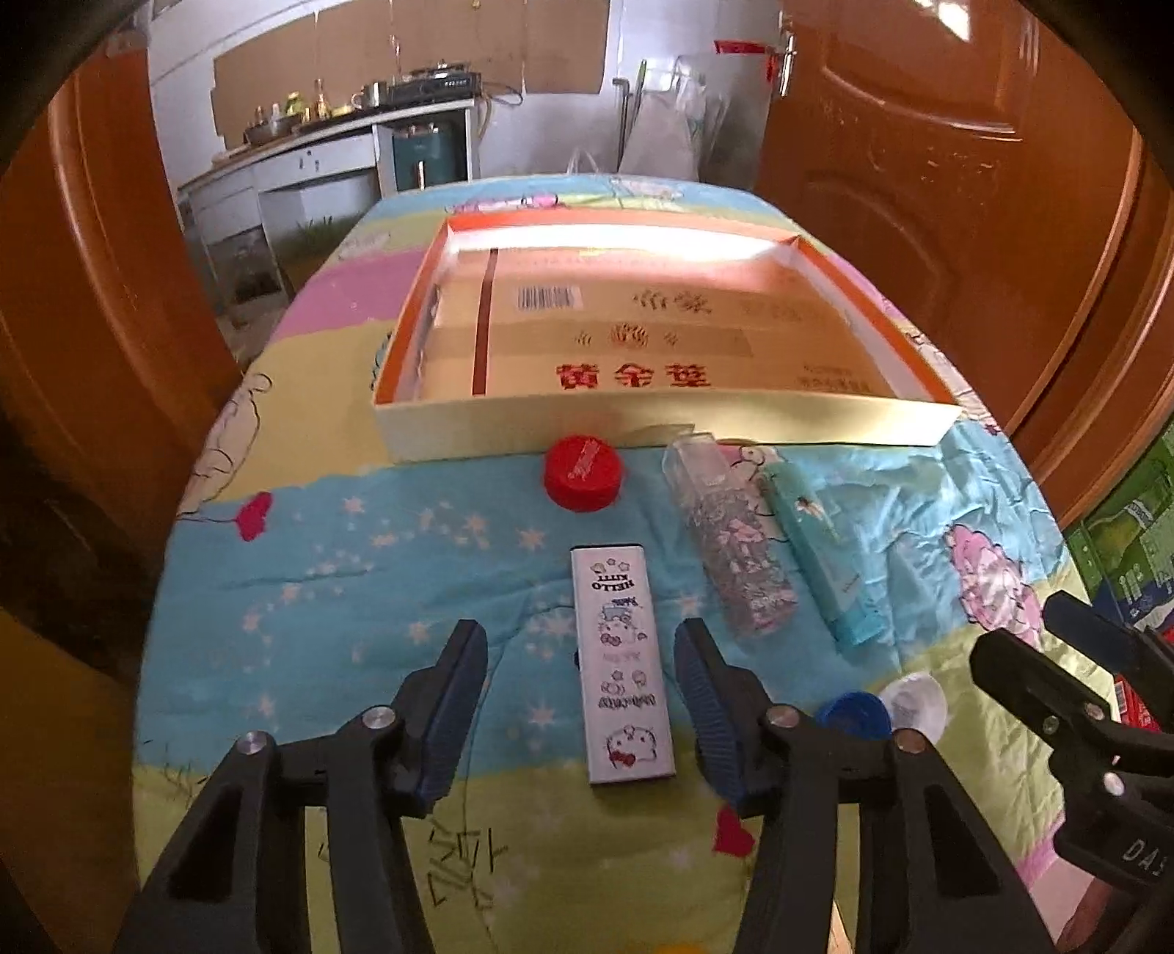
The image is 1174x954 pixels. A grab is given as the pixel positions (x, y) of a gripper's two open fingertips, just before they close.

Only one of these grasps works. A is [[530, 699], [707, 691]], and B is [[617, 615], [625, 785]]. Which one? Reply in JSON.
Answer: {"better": "A", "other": "finger_hits_object"}

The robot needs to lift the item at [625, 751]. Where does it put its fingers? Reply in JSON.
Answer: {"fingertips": [[541, 666], [689, 654]]}

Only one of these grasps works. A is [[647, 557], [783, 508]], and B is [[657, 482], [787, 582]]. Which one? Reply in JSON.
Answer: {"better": "A", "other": "slips"}

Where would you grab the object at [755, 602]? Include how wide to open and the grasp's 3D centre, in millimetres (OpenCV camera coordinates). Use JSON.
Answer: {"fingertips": [[668, 542], [767, 521]], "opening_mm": 42, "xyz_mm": [51, 7, 161]}

